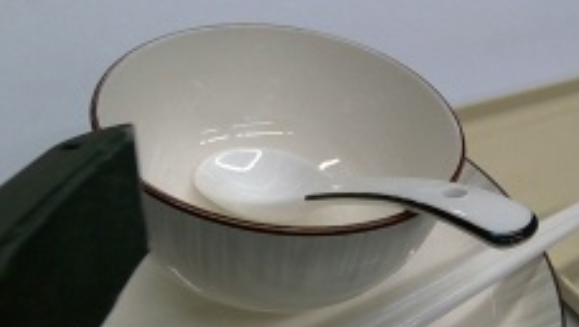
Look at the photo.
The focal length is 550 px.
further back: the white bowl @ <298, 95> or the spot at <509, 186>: the spot at <509, 186>
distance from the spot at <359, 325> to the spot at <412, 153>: 2.5 inches
